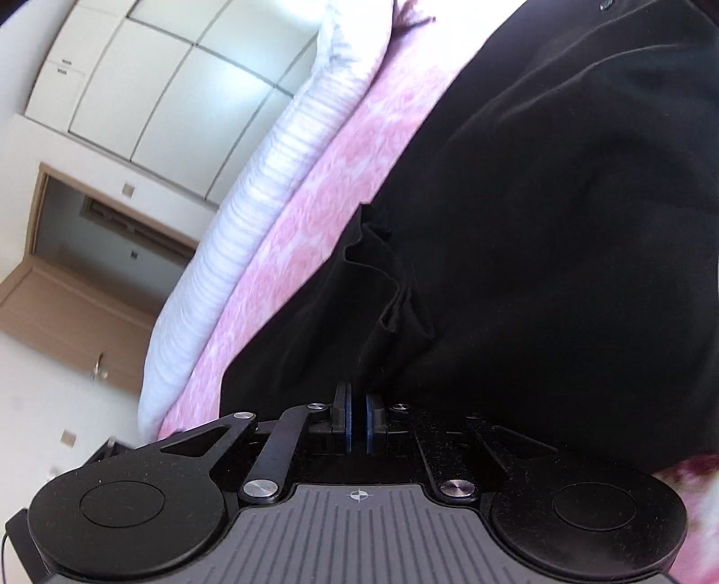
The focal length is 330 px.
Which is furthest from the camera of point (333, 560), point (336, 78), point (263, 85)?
point (263, 85)

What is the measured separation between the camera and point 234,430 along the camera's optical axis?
7.7 cm

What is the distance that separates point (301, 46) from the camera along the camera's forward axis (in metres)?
1.448

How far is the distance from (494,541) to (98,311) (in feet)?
8.881

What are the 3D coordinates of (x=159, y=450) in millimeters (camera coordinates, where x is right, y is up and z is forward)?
(-46, -32, 61)

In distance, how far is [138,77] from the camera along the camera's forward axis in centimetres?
123.2

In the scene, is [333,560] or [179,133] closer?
[333,560]

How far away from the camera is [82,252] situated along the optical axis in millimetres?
2277

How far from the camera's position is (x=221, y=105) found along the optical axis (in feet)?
5.075

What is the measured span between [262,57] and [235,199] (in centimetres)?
144.4

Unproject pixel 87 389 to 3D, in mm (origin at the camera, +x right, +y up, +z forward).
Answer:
(-1769, -501, 1564)

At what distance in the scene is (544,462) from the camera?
0.195 ft

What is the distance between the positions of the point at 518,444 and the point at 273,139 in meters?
0.704

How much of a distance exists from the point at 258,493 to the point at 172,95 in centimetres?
214.3

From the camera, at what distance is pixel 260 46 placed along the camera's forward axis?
137.7cm

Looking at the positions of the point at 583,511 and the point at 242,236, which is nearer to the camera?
the point at 583,511

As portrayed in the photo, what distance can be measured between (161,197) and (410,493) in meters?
2.289

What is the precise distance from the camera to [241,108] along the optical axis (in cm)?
160.3

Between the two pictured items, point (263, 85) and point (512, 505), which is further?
point (263, 85)

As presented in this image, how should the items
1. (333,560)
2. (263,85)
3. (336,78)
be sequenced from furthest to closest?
(263,85)
(336,78)
(333,560)

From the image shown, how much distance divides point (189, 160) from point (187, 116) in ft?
0.934

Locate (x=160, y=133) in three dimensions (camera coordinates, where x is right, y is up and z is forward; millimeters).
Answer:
(-1203, 1059, 1511)

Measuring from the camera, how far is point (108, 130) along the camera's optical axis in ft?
4.420
